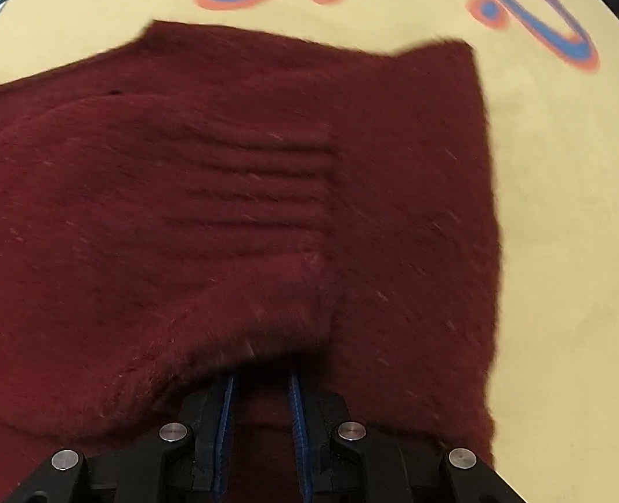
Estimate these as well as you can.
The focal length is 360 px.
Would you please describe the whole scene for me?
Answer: A dark red, fuzzy piece of fabric, which looks like a folded garment, lies on a pale yellow surface with blue and orange markings near the top. At the bottom, the two black jaws of a gripper, with blue inner edges and round silver fasteners, reach toward the fabric.
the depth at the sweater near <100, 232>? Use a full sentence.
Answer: The sweater near <100, 232> sits 0.126 m from the camera.
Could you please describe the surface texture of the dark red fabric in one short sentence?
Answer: It looks soft and fuzzy, with a few ridged folds.
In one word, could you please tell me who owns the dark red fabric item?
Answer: Unknown
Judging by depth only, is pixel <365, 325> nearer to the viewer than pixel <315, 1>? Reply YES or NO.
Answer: YES
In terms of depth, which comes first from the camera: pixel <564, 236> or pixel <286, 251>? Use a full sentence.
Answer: Between pixel <564, 236> and pixel <286, 251>, the one that comes first in depth is pixel <286, 251>.
